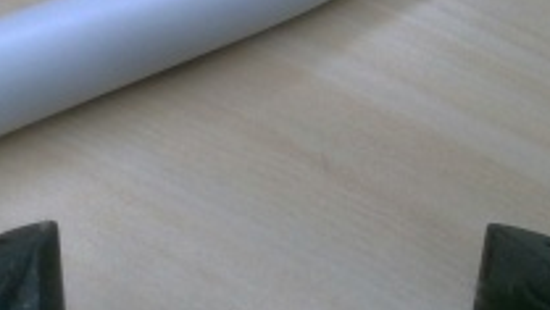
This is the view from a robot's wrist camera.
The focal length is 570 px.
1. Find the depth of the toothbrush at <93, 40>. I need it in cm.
13.6
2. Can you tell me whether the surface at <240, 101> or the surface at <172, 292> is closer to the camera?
surface at <172, 292>
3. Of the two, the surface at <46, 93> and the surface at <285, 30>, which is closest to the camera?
surface at <46, 93>
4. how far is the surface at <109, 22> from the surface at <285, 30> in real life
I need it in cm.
5.3
